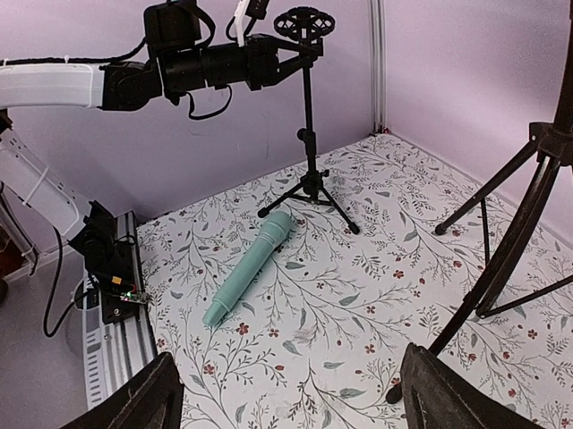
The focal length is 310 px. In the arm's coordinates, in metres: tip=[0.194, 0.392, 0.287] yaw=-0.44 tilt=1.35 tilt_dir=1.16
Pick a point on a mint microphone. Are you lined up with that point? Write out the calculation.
Mint microphone: pixel (251, 265)
Going straight down, the gripper lands: below the picture
Error right in the picture ≈ -0.088 m
Error up in the picture ≈ 0.277 m
Picture right, in the arm's axes = (cos(yaw), sin(yaw)) = (cos(-0.44), sin(-0.44)) = (0.905, -0.426)
Picture up, in the arm's axes = (-sin(yaw), cos(yaw)) = (0.426, 0.905)
Move = error right × picture right + error up × picture up = -0.088 × (0.905, -0.426) + 0.277 × (0.426, 0.905) = (0.038, 0.288) m
Goal = tip + move = (0.194, 0.392) + (0.038, 0.288) = (0.232, 0.680) m
Distance to move = √(0.038² + 0.288²) = 0.290 m
Lined up (within 0.02 m)? 0.290 ≥ 0.02, so no
